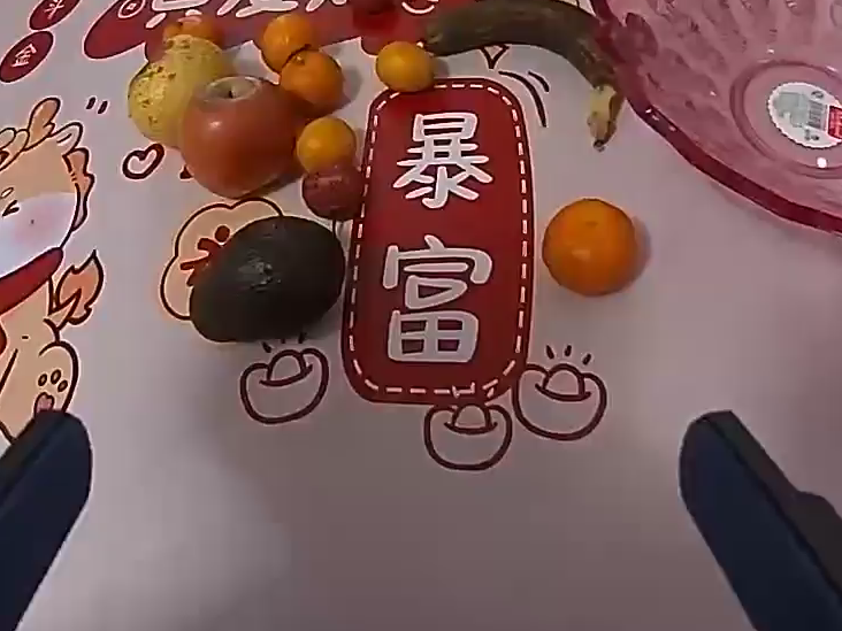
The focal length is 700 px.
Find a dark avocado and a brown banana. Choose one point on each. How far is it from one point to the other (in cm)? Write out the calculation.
Dark avocado: pixel (266, 279), depth ≈ 32.0 cm
Brown banana: pixel (534, 36), depth ≈ 42.9 cm
Difference in the image plane ≈ 20.6 cm
Depth difference = 42.9 − 32.0 = 10.9 cm
Distance = √(difference in the image plane² + depth difference²) = √(20.6² + 10.9²) = 23.3 cm
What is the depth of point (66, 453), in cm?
10.4
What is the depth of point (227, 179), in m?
0.39
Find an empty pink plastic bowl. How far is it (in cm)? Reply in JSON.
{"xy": [821, 87], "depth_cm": 37.5}
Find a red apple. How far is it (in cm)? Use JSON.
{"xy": [240, 136], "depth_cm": 37.4}
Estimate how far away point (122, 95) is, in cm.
48.8
